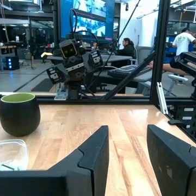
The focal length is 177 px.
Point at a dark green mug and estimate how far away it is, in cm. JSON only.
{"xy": [19, 113], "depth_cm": 45.3}
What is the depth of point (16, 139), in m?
0.469
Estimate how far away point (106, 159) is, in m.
0.090
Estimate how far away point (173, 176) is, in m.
0.070
